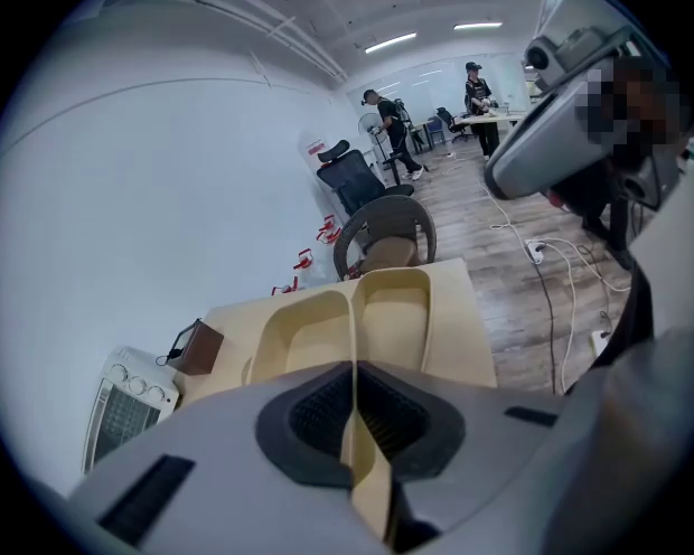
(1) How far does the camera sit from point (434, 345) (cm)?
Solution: 18.9
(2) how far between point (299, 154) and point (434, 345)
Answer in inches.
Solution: 81.0
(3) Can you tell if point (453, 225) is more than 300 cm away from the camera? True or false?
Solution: false
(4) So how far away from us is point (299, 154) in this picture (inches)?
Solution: 61.2
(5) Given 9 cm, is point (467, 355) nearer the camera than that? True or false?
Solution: false
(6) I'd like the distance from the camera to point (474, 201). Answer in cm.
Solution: 147.7
